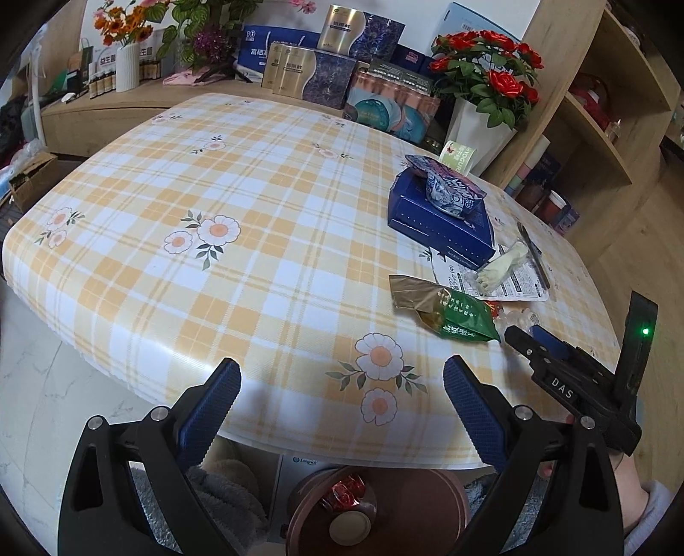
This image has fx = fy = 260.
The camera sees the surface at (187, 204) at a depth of 221 millimeters.
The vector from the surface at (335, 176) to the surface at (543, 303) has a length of 362 millimeters.
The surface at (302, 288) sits 205 millimeters from the camera.
